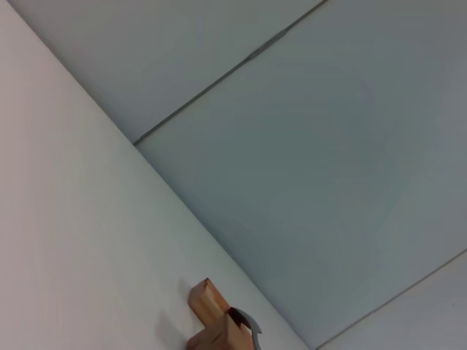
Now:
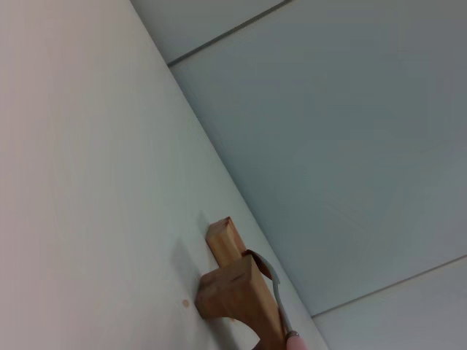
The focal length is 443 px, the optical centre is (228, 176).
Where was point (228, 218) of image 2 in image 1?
[207, 279]
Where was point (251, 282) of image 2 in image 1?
[228, 339]
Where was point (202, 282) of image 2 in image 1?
[188, 346]
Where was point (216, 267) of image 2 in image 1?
[201, 328]
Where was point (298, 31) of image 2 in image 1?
[244, 95]
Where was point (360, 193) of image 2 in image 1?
[331, 225]
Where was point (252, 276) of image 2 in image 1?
[228, 334]
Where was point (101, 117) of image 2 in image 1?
[76, 220]
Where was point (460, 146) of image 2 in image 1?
[411, 167]
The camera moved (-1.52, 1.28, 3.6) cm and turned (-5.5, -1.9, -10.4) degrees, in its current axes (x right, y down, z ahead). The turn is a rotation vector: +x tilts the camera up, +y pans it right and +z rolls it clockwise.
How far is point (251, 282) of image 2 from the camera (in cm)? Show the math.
In image 1: (228, 339)
Lens distortion: small
Corrected for the turn = (228, 339) rotated by (5.5, 1.9, 10.4) degrees = (218, 291)
Shift in x = 218 - 251 = -33 px
Pixels from centre = 218 - 228 = -10 px
Depth = (focal length · move right - pixels from centre · move ahead) / shift = (443 · (-1.52) - (-10) · 3.6) / (-33) = (-673.36 - (-36)) / (-33) = -637.36 / (-33) = 19.3 cm
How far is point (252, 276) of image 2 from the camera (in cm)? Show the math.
In image 1: (228, 334)
Lens distortion: small
Corrected for the turn = (228, 334) rotated by (5.5, 1.9, 10.4) degrees = (218, 286)
Shift in x = 218 - 252 = -34 px
Pixels from centre = 218 - 228 = -10 px
Depth = (focal length · move right - pixels from centre · move ahead) / shift = (443 · (-1.52) - (-10) · 3.6) / (-34) = (-673.36 - (-36)) / (-34) = -637.36 / (-34) = 18.7 cm
